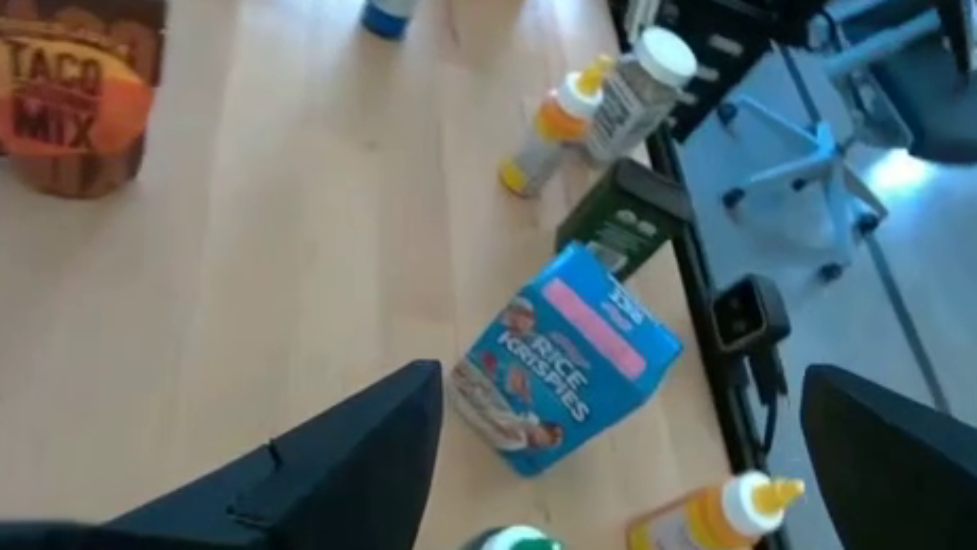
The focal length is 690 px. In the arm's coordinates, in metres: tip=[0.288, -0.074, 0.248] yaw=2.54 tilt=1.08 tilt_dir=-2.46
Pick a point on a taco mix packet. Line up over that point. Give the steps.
Taco mix packet: at (66, 73)
Spot straight below the gripper: below the picture
Error right in the picture ≈ -0.158 m
Error up in the picture ≈ 0.195 m
Picture right, in the arm's axes = (cos(yaw), sin(yaw)) = (cos(2.54), sin(2.54)) = (-0.824, 0.566)
Picture up, in the arm's axes = (-sin(yaw), cos(yaw)) = (-0.566, -0.824)
Move = error right * picture right + error up * picture up = -0.158 * (-0.824, 0.566) + 0.195 * (-0.566, -0.824) = (0.020, -0.250) m
Goal = tip + move = (0.288, -0.074) + (0.020, -0.250) = (0.308, -0.324) m
Length of the move = sqrt(0.020^2 + (-0.250)^2) = 0.251 m
Lined up already (within 0.02 m)? 0.251 >= 0.02, so no
